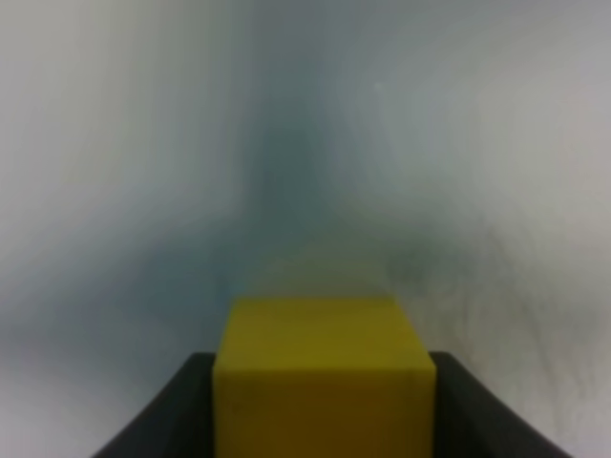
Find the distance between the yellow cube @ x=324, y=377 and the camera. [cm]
About 11.2 cm.
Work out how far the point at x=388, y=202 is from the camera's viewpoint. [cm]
About 15.2 cm.
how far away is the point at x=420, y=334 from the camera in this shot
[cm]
About 16.0 cm.
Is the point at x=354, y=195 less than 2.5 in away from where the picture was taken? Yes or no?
No.
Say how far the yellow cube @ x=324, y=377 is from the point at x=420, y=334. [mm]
About 55 mm.
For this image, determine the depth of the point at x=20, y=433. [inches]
About 6.4 in.
